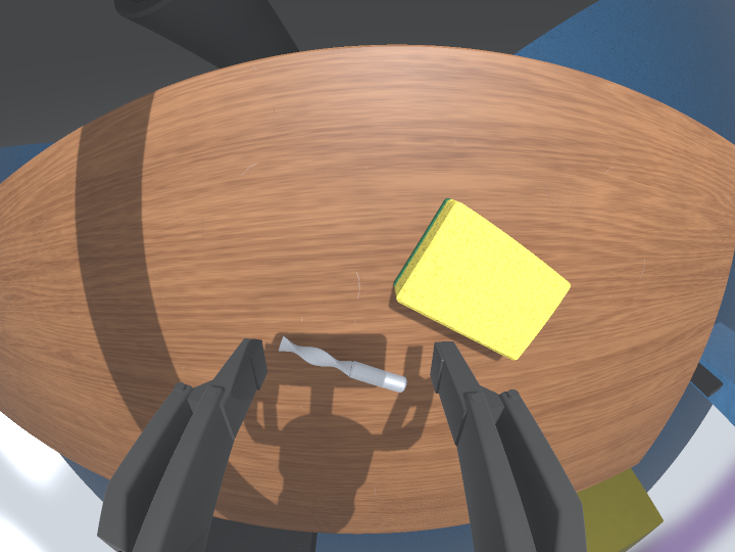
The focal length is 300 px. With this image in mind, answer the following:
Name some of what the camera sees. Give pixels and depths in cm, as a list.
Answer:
- sponge (479,281): 15.6 cm

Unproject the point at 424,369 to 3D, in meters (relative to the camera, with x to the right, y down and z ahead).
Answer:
(0.041, 0.067, 0.206)

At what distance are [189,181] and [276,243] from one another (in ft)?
0.233

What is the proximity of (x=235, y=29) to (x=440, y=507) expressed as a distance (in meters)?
0.539

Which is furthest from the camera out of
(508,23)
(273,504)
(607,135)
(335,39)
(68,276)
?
(335,39)

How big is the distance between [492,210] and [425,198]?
42 mm

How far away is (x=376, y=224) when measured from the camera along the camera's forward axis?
17.0 centimetres

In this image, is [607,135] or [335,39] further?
[335,39]

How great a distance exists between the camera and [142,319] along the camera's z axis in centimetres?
19.4

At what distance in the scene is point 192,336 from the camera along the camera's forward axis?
0.649 feet

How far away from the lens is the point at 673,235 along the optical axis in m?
0.168

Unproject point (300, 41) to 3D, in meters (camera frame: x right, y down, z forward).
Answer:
(-0.180, -0.630, 0.623)

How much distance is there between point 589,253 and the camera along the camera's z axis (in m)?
0.175

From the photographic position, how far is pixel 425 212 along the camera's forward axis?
0.168 m

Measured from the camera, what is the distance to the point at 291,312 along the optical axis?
190 millimetres

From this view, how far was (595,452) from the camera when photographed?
0.266 metres

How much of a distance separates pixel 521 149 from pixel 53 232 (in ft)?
1.259

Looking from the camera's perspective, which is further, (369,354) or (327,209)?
(369,354)
